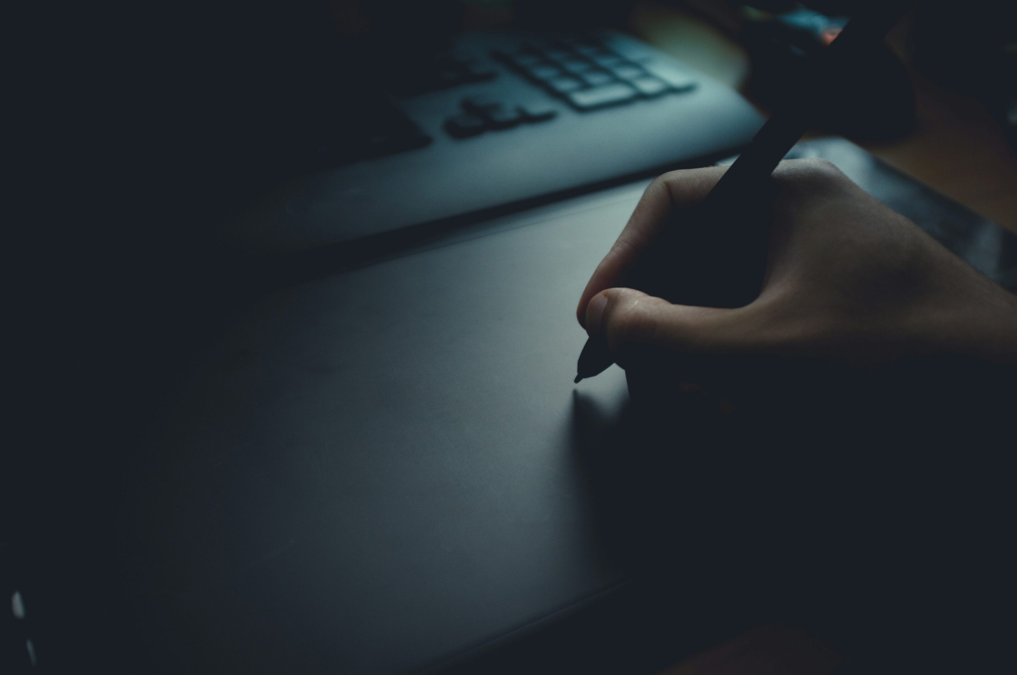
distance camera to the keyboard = 395 millimeters
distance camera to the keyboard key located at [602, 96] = 425 millimeters
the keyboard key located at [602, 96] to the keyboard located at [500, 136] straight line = 68 millimeters
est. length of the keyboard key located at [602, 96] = 36 millimeters
